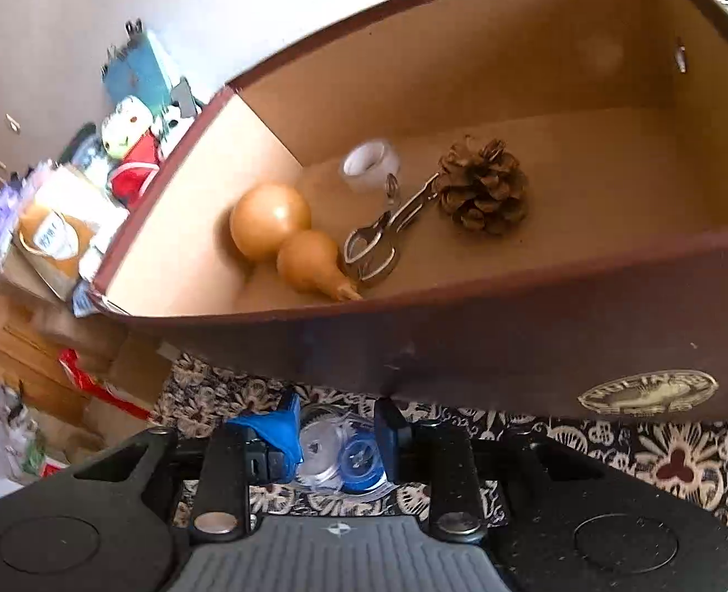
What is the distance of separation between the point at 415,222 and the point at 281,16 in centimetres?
56.9

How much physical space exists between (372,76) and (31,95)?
1.327m

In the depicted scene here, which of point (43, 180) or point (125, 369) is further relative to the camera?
point (125, 369)

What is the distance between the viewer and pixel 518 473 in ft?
0.231

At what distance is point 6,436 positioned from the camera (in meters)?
1.117

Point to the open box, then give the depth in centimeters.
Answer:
(506,351), 8.3 centimeters

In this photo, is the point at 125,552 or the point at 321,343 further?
the point at 321,343

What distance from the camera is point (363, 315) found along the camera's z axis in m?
0.078

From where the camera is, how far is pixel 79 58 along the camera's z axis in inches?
28.00

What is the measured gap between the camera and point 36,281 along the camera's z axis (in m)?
0.790

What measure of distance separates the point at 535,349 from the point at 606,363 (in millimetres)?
18

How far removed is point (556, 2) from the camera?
16.2cm

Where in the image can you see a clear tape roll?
(370, 163)

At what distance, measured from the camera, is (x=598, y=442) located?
0.415ft

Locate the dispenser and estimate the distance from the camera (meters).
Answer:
[340, 456], 0.169 meters

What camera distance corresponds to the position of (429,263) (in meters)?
0.213

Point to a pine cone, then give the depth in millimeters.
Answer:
(484,191), 189 millimeters

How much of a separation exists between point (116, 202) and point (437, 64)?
0.716m

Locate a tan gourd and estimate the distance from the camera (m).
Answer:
(285,229), 0.253 m

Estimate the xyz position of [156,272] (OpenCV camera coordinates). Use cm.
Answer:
(-13.2, -1.5, 23.6)

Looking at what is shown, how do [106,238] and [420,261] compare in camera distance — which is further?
[106,238]

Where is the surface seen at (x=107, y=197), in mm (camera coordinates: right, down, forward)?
(-511, -202, 687)
